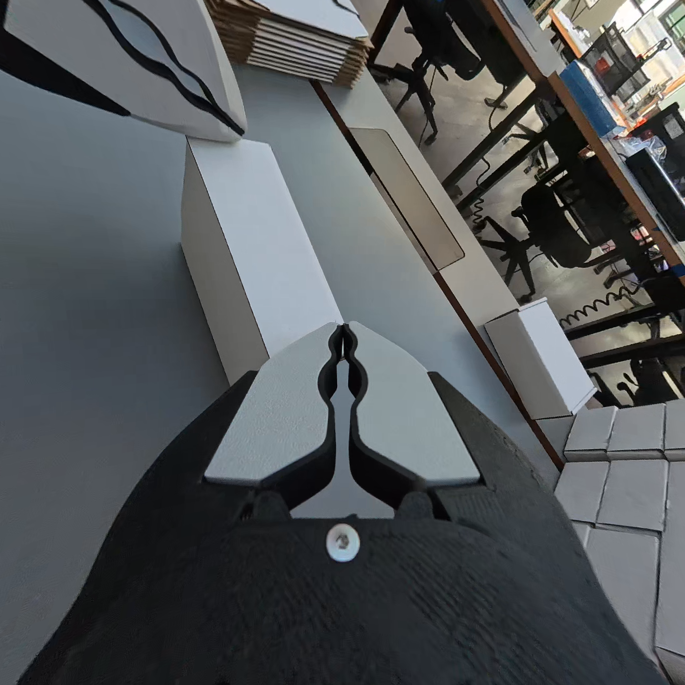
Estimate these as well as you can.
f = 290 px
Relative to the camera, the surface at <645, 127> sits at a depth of 151 cm.
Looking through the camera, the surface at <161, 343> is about 22 cm away.
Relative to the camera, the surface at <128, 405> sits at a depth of 19 cm.
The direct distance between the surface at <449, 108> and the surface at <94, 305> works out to 346 cm.
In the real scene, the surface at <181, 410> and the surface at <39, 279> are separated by 13 cm, point to point.
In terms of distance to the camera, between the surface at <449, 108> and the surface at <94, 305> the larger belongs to the surface at <449, 108>.
